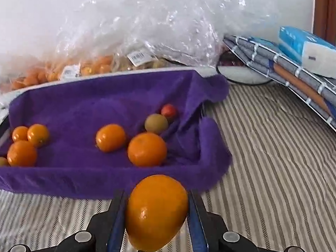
Of the tissue pack located at (310, 51) and the striped bedcover located at (294, 182), the one in front from the camera's view is the striped bedcover.
The smaller orange fruit located at (156, 212) measures 3.0 centimeters across.
The distance from the smaller orange fruit located at (156, 212) to the tissue pack located at (310, 51) is 37.0 centimeters.
